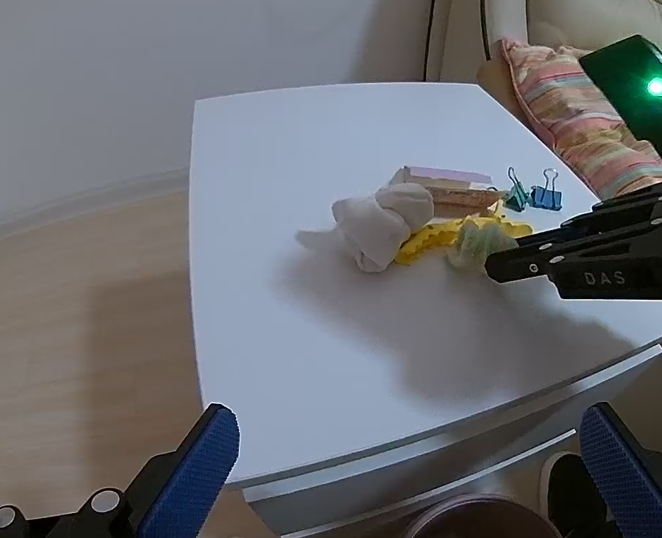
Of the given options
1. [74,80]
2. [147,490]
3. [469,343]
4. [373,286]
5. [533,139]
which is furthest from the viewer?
[74,80]

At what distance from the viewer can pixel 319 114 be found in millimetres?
400

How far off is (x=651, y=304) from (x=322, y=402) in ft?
0.807

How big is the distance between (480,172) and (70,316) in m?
0.884

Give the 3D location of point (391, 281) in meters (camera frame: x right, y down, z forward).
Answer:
(0.036, 0.008, 0.255)

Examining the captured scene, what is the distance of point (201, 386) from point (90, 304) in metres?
0.800

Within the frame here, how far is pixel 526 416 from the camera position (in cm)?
24.2

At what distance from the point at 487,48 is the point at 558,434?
694mm

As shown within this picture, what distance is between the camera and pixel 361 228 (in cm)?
24.2

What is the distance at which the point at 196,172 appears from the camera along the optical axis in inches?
13.01

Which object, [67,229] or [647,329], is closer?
[647,329]

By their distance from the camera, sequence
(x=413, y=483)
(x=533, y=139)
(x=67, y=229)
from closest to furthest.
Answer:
1. (x=413, y=483)
2. (x=533, y=139)
3. (x=67, y=229)

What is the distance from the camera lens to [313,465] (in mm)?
182

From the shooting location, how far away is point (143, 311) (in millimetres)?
838

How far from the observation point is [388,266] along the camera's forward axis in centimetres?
26.3

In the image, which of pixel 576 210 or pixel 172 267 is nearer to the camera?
pixel 576 210

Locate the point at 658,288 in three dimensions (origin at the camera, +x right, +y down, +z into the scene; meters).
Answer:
(0.122, 0.006, 0.125)

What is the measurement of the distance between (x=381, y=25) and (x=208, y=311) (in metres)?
0.910

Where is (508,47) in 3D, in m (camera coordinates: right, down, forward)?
(0.308, -0.419, 0.658)

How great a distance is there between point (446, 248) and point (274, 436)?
0.164 metres

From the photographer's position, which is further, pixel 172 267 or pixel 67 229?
pixel 67 229

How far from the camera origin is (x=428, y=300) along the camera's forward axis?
24.5 centimetres

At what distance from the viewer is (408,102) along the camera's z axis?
431mm
